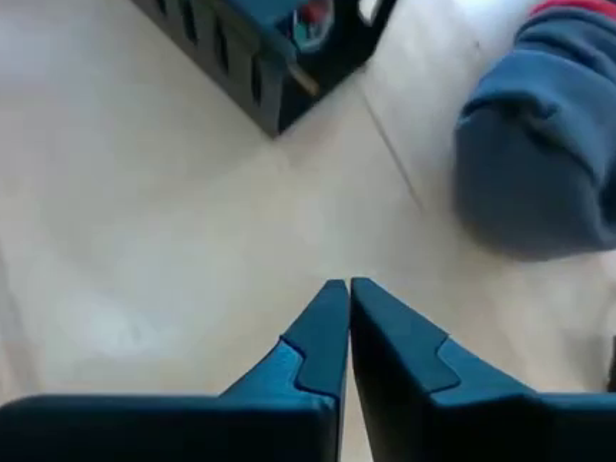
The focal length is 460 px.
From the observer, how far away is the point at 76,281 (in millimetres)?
126

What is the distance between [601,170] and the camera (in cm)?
11.1

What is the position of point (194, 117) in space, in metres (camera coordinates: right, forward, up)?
(-0.034, 0.138, 0.034)

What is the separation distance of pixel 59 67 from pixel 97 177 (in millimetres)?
35

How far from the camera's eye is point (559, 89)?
113 millimetres

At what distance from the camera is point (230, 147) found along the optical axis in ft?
0.455

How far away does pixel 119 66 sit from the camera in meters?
0.137

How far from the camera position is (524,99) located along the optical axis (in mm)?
112

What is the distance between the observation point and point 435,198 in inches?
5.78

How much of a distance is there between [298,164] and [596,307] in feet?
0.358

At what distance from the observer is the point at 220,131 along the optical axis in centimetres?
13.9

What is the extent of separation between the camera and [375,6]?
14.3 centimetres

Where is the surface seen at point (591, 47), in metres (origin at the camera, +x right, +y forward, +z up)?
(0.074, 0.117, 0.048)

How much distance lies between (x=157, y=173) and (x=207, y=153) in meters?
0.015

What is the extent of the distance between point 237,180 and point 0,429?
0.355 ft

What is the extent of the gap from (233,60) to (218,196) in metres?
0.038

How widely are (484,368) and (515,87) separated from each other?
79 mm

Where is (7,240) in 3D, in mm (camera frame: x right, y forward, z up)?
(-81, 125, -3)
